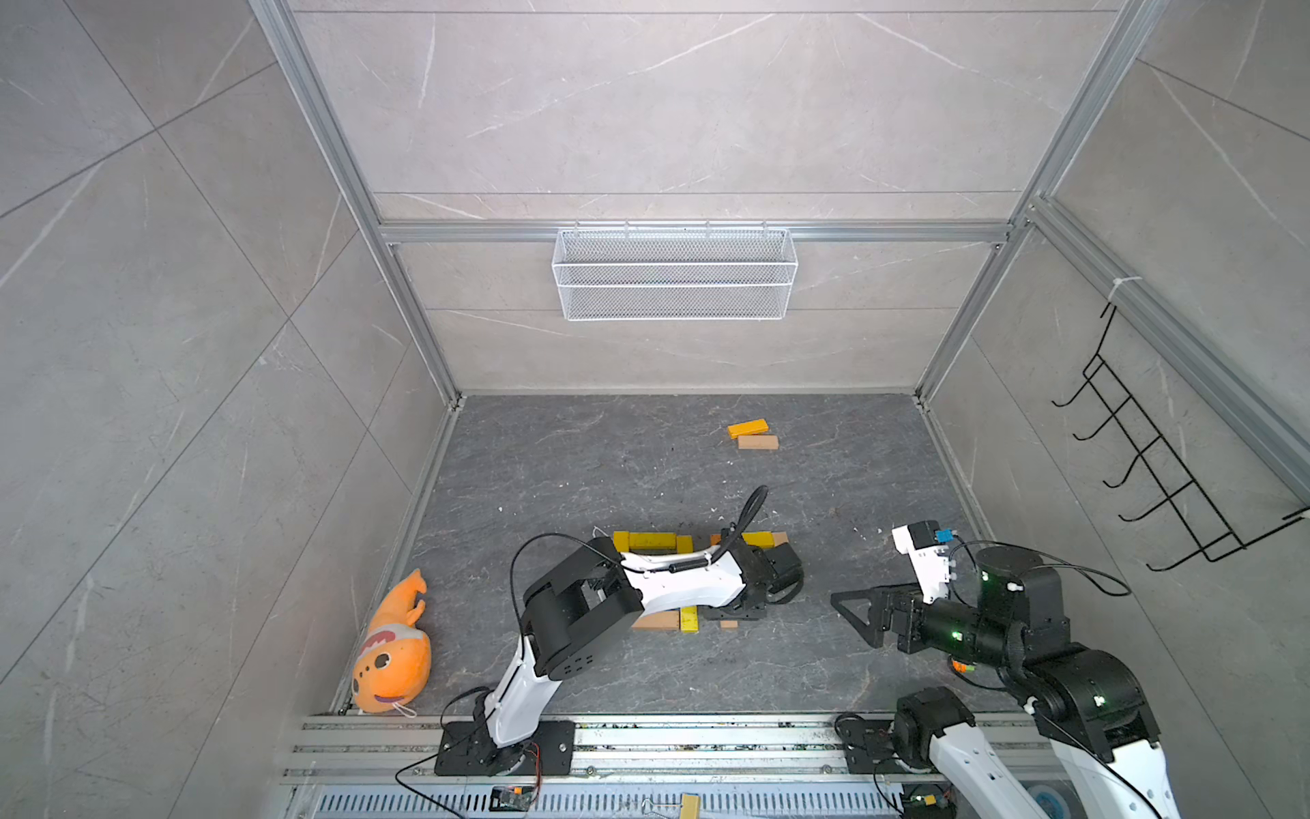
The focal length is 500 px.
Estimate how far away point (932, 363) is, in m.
1.201
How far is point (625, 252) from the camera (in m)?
0.945
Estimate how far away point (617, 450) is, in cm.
111.9
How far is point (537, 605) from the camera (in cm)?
52.1
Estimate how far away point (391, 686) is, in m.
0.736
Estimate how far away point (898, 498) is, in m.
1.048
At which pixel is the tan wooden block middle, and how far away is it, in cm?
(748, 442), 112.2 cm
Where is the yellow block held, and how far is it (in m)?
(638, 541), 0.962 m
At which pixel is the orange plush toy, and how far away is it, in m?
(393, 663), 0.740 m
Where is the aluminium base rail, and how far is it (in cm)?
(624, 766), 74.4 cm
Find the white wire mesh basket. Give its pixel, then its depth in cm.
(742, 281), 89.8 cm
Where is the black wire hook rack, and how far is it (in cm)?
(1127, 411), 73.9 cm
